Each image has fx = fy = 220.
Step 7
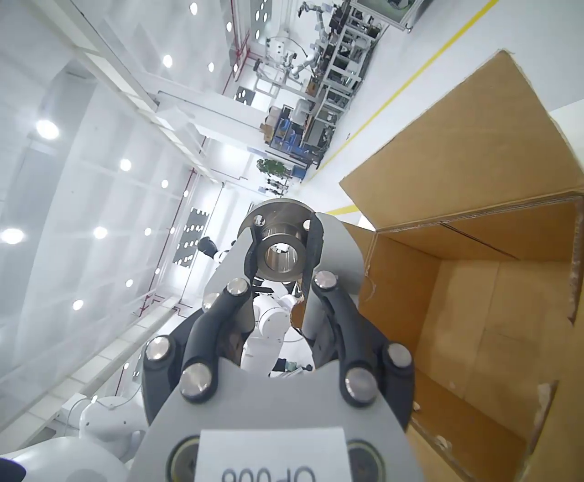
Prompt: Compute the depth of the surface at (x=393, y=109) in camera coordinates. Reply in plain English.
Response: Close to 2.36 m.

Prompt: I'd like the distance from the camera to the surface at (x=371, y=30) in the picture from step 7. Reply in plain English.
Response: Looks like 4.13 m.

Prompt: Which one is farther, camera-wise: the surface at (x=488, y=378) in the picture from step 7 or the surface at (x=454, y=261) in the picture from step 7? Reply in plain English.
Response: That's the surface at (x=454, y=261) in the picture from step 7.

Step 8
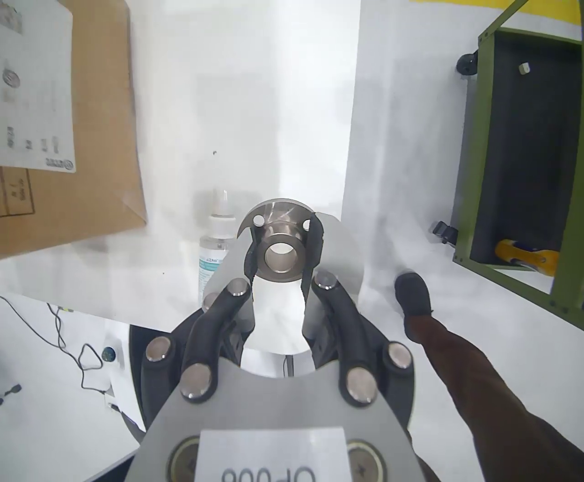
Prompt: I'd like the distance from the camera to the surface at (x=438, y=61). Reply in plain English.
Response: It's about 0.66 m away.

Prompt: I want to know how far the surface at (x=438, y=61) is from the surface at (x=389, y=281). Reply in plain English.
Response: That's roughly 0.77 m.

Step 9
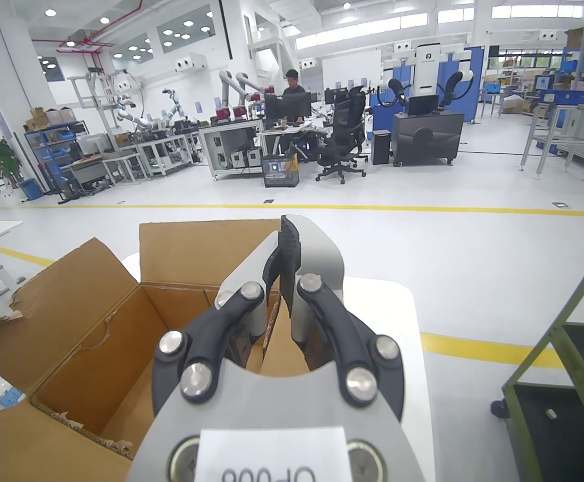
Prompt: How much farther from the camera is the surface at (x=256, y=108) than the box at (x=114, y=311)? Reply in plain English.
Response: 3.20 m, approximately.

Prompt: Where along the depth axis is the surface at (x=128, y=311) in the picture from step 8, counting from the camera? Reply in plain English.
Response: That's 0.27 m.

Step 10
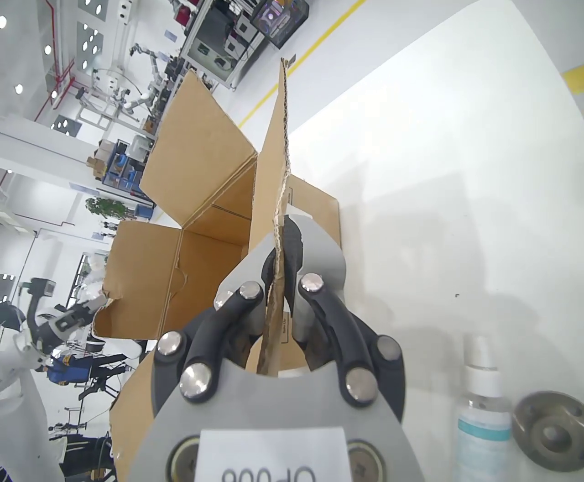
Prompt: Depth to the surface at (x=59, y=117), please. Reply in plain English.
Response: Estimated at 5.16 m.

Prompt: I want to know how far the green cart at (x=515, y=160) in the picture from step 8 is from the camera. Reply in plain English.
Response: 0.58 m, roughly.

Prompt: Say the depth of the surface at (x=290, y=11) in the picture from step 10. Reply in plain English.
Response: Looks like 2.04 m.

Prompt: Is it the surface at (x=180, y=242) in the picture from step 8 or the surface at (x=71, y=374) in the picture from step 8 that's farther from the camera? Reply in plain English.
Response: The surface at (x=71, y=374) in the picture from step 8 lies farther out.

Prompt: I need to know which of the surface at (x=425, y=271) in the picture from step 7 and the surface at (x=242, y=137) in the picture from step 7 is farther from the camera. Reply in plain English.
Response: The surface at (x=242, y=137) in the picture from step 7, I'd say.

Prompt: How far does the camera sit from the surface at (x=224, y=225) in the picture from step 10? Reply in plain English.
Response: Estimated at 0.42 m.

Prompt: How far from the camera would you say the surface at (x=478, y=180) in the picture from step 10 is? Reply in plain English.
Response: Around 0.21 m.

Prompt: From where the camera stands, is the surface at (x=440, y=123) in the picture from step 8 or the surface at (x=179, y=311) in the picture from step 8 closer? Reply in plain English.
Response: Pretty sure it's the surface at (x=179, y=311) in the picture from step 8.

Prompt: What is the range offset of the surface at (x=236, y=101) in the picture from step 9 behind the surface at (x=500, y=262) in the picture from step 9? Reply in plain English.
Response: Roughly 2.74 m farther from the camera.

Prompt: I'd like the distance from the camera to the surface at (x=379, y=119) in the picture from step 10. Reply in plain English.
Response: Roughly 0.33 m.

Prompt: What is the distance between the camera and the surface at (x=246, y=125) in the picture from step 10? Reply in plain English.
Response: Maybe 2.54 m.

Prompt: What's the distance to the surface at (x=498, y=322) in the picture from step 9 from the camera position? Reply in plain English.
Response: The camera is 1.01 m from the surface at (x=498, y=322) in the picture from step 9.

